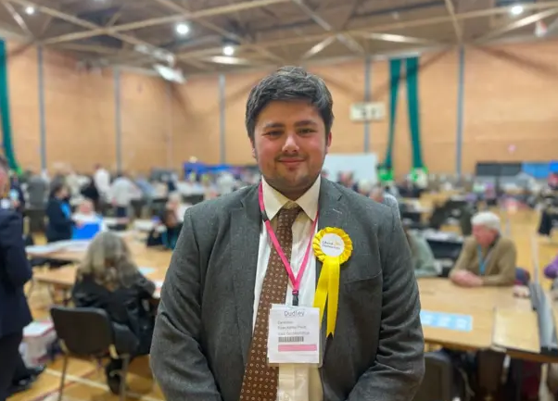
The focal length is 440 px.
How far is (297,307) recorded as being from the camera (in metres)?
1.03

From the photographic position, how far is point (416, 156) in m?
13.8

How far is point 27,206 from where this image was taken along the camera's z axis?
338 inches

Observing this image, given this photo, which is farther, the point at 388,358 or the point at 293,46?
the point at 293,46

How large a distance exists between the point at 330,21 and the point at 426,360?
11.0 m

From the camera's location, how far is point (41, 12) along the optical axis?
10963 mm

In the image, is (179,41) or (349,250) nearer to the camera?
(349,250)

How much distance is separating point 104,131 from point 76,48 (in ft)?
8.62

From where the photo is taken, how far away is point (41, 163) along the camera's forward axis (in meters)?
12.2

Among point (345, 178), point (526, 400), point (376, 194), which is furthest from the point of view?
point (345, 178)

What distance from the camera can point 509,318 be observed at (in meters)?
2.41

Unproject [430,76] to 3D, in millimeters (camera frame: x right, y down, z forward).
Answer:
(4650, -3813, 13542)

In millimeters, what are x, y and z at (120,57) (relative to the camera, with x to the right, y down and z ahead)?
(-5108, -4585, 14044)

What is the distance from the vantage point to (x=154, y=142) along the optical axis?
53.1 feet

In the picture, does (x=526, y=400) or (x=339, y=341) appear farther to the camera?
(x=526, y=400)

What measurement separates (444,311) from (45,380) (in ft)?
9.49

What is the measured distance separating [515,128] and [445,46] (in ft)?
10.4

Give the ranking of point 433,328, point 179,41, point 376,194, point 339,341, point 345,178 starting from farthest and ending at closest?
point 179,41, point 345,178, point 376,194, point 433,328, point 339,341

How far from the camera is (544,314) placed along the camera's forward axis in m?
2.35

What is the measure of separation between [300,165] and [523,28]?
45.5 ft

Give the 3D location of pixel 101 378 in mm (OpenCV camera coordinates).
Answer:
(-1360, 1363, 3340)

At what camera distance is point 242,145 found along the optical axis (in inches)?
617

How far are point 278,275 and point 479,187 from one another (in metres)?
11.4
